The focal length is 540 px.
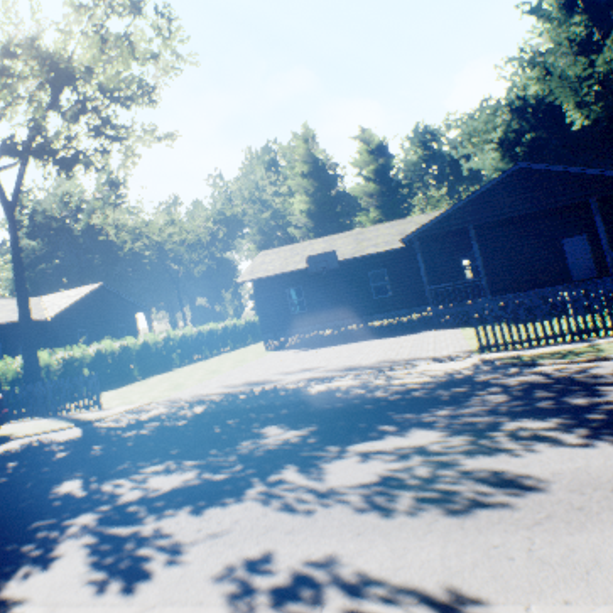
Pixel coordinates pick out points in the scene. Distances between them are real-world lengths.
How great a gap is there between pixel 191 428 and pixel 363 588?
26.7 feet

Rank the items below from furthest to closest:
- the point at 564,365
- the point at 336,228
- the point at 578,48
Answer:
the point at 336,228
the point at 578,48
the point at 564,365

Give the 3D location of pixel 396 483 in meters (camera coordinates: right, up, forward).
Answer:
(0.94, -1.93, 6.51)

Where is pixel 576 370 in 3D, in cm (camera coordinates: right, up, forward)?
(498, -111, 1125)

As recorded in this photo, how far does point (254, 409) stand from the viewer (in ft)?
42.6

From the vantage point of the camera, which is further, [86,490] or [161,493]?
[86,490]

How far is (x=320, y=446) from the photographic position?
28.4 ft

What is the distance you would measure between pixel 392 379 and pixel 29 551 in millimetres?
9349

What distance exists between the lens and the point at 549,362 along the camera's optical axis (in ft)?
40.2

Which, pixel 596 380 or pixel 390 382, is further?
pixel 390 382

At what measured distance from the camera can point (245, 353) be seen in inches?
1401

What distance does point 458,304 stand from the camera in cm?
2630

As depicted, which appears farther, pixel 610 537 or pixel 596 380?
pixel 596 380

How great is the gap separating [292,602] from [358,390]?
29.0 feet

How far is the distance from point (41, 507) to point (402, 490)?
5.14m

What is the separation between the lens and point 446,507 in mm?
5662

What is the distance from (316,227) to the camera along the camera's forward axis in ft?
220

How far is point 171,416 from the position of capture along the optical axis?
14.1m

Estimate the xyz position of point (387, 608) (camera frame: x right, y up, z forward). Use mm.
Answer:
(510, -2039, 4090)

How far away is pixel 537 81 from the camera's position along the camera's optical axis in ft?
136

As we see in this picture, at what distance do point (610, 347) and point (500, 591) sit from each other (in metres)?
10.1

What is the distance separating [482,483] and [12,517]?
6.15 metres

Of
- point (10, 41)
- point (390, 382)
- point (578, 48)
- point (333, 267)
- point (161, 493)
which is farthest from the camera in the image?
point (578, 48)
